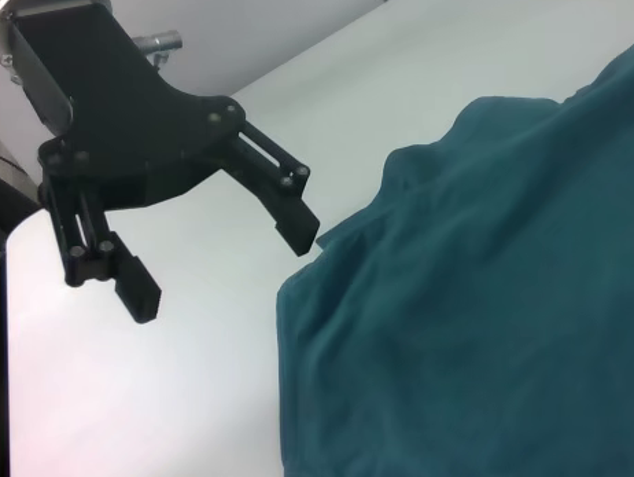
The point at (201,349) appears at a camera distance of 53.0cm.
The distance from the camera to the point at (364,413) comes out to 42.1cm.
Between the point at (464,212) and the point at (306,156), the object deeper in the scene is the point at (306,156).
